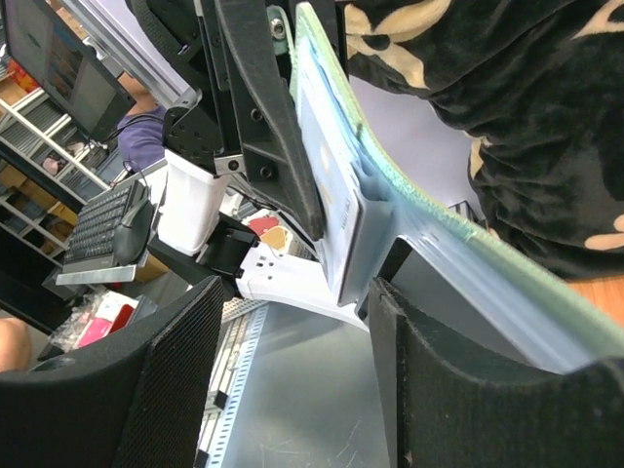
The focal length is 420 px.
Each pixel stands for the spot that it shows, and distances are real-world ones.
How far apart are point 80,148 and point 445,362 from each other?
4.559 metres

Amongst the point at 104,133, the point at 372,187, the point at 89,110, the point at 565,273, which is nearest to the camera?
the point at 372,187

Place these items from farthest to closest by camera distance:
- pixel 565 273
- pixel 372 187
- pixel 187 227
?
pixel 565 273, pixel 187 227, pixel 372 187

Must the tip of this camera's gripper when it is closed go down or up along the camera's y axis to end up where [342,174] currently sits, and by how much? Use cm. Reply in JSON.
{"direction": "up", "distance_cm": 3.7}

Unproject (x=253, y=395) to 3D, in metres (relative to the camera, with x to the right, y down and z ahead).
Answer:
(-0.108, 0.295, 0.768)

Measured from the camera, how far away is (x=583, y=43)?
1.126 feet

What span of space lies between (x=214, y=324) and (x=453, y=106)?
1.359 feet

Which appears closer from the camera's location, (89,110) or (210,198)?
(210,198)

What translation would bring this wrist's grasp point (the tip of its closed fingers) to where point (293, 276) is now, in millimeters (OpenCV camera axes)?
(-16, 33, 363)

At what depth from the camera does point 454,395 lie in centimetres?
6.4

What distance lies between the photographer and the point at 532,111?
0.394 meters

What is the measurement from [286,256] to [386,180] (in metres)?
0.414

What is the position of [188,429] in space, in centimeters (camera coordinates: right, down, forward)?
(-3.2, 5.0, 10.8)

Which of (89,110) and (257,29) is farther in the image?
(89,110)

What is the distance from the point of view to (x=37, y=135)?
369.4 cm

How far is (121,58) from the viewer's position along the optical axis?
0.651 metres

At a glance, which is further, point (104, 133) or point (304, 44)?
point (104, 133)

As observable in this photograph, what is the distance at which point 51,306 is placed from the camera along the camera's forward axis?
3889 millimetres

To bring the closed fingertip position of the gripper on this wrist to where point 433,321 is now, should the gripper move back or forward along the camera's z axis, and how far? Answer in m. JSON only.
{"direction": "back", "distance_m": 0.048}

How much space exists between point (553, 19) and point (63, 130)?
4417mm

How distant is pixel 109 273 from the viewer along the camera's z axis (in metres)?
0.617

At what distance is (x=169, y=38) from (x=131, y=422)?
0.867 feet

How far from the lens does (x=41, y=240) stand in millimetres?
4125

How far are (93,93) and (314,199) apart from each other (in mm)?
568

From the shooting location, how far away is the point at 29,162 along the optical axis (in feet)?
12.425

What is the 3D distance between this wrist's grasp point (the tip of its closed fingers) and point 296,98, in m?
0.074

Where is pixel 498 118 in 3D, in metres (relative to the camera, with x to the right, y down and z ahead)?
(0.189, -0.117, 0.422)
